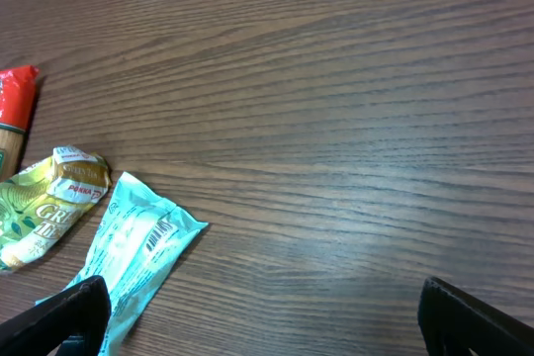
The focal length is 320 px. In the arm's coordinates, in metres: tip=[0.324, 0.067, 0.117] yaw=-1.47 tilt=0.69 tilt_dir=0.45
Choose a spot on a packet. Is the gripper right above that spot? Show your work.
Packet: at (9, 225)
Spot straight below the gripper: (315, 267)
Offset right in the picture ≈ -0.239 m
Offset up in the picture ≈ 0.029 m
Picture right, in the arm's axes = (cos(yaw), sin(yaw)) = (cos(-1.47), sin(-1.47)) = (0.101, -0.995)
Picture up, in the arm's axes = (-sin(yaw), cos(yaw)) = (0.995, 0.101)
Move = offset right × picture right + offset up × picture up = -0.239 × (0.101, -0.995) + 0.029 × (0.995, 0.101) = (0.005, 0.241) m
Target = tip + move = (0.324, 0.067) + (0.005, 0.241) = (0.329, 0.308) m
Length of the move = √(0.005² + 0.241²) = 0.241 m
Lined up (within 0.02 m)? 0.241 ≥ 0.02, so no
